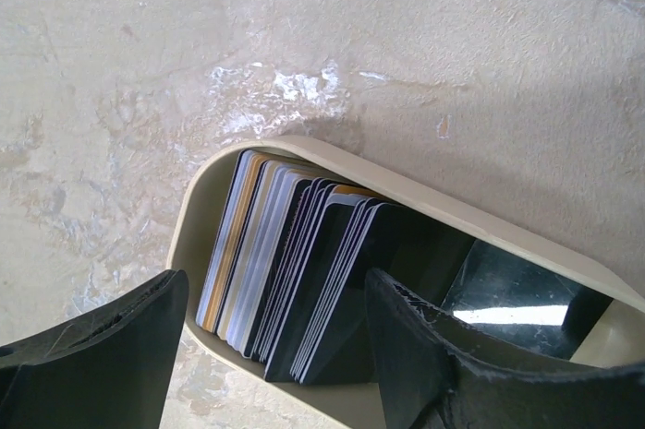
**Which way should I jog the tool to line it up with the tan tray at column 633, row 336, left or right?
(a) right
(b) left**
(a)

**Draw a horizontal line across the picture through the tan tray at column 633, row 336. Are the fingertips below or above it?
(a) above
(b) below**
(a)

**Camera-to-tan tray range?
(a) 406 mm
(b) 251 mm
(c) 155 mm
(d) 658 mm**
(c)

